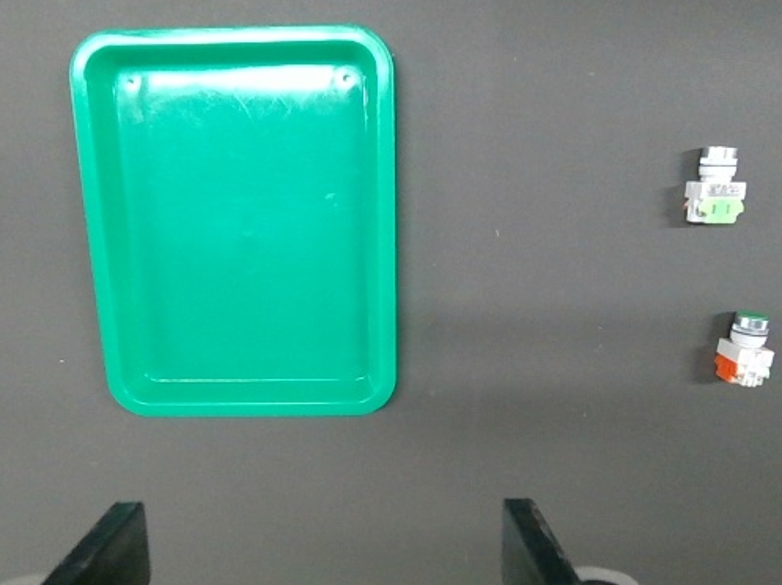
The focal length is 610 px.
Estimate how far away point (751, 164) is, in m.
0.53
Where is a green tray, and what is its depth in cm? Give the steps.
Location: (236, 147)
Edges: (231, 29), (240, 415)
Span in pixels = √((240 − 231)² + (415 − 29)²) = 386 px
True span ≈ 33.3 cm
Depth = focal length × true span / span in pixels = 610 × 33.3 / 386 = 52.6 cm
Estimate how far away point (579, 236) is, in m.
0.55
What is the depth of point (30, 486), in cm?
62.3
